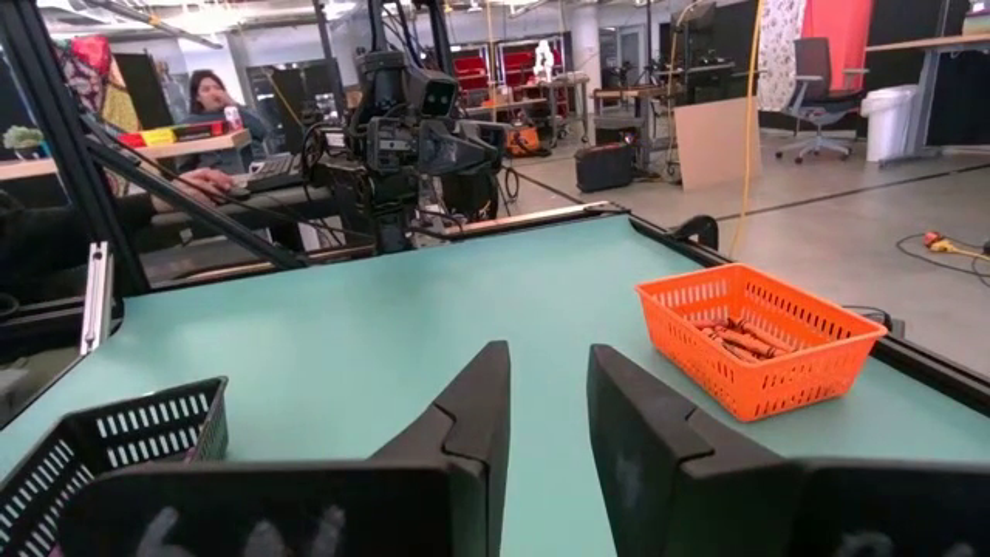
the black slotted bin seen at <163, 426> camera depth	37.7 centimeters
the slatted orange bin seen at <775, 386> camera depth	33.8 centimeters
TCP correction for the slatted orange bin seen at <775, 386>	17.4 centimeters to the right, 12.7 centimeters down
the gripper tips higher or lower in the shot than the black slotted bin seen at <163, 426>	Higher
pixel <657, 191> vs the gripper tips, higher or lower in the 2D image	Higher
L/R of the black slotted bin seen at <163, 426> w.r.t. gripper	Left
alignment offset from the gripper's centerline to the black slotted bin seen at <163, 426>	26.9 centimeters to the left, 17.8 centimeters down
